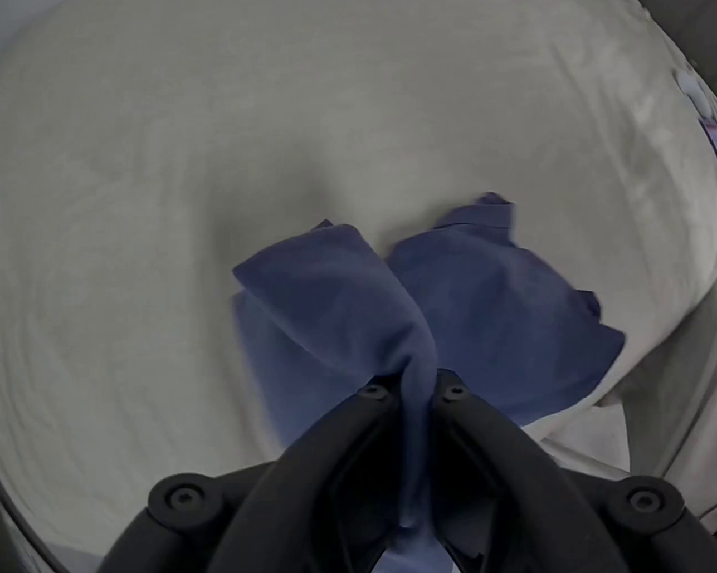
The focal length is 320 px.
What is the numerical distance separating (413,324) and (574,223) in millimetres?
268

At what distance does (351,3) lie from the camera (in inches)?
12.75

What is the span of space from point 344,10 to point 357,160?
0.26 meters

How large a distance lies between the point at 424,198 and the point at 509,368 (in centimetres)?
16.3

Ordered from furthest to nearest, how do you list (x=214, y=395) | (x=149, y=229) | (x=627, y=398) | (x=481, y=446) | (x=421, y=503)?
(x=627, y=398), (x=149, y=229), (x=214, y=395), (x=421, y=503), (x=481, y=446)

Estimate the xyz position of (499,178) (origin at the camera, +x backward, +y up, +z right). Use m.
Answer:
(-0.279, 0.107, 0.139)

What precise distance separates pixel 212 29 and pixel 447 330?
1.548 feet

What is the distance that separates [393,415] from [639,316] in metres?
0.35

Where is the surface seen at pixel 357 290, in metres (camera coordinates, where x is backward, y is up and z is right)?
(-0.131, -0.002, -0.001)

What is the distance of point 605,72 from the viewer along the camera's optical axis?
1.047ft

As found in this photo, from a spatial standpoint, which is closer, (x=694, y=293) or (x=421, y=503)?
(x=421, y=503)

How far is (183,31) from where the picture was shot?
309mm

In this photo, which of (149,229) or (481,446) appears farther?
(149,229)

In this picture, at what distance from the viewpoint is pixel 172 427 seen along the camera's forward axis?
0.744ft

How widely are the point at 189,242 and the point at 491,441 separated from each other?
0.888 ft

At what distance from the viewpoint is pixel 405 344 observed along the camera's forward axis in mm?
117

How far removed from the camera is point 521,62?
1.024ft

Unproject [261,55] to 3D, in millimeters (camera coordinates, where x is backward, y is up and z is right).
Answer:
(-297, 263, -129)

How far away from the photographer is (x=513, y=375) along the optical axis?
0.669 ft

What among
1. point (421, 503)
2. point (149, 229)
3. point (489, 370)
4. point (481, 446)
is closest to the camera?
point (481, 446)

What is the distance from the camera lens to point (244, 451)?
0.744ft

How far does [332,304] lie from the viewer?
13.2 cm
